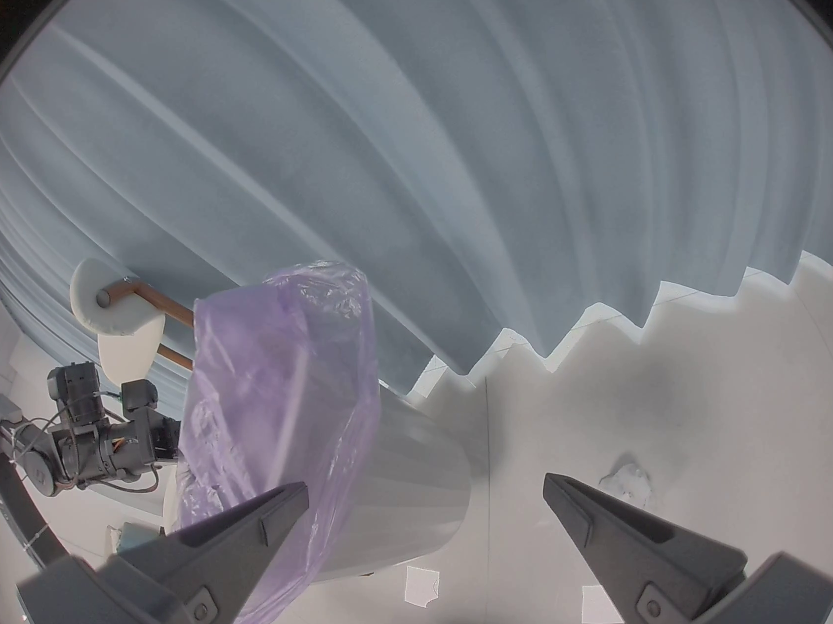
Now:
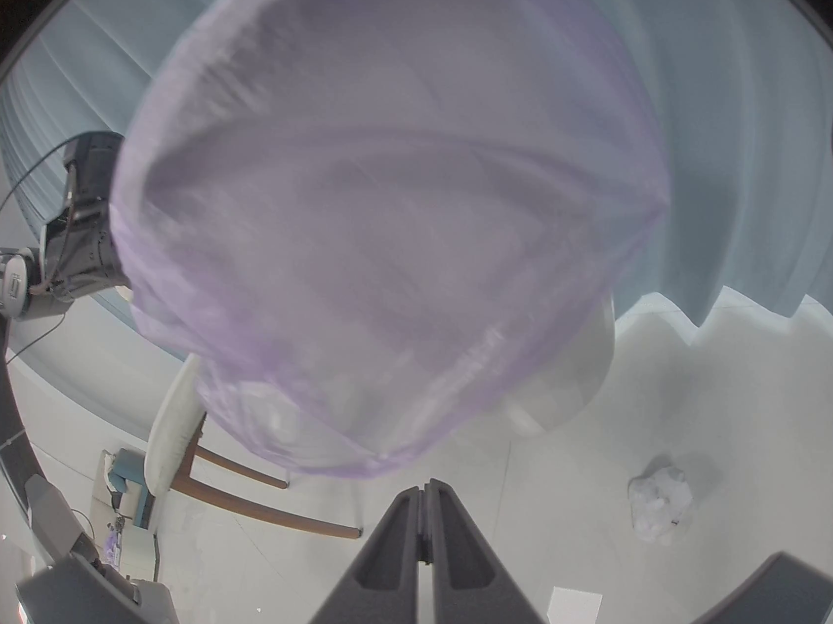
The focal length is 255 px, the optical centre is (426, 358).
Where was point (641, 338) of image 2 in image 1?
[590, 349]
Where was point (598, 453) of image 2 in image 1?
[567, 461]
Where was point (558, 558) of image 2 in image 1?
[549, 561]
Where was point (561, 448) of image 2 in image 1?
[533, 463]
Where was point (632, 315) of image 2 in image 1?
[579, 328]
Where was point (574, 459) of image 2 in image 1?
[546, 470]
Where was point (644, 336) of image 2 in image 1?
[593, 346]
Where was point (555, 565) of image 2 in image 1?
[548, 567]
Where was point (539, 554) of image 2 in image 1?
[532, 560]
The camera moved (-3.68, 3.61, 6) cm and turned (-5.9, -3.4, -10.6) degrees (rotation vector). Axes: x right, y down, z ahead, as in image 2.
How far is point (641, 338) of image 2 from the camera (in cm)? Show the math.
Same point in image 1: (590, 349)
Lens distortion: too large to triangulate
Depth by eye: about 40.2 cm
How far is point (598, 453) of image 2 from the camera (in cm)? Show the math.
Same point in image 1: (567, 461)
Lens distortion: too large to triangulate
Depth by eye: about 36.0 cm
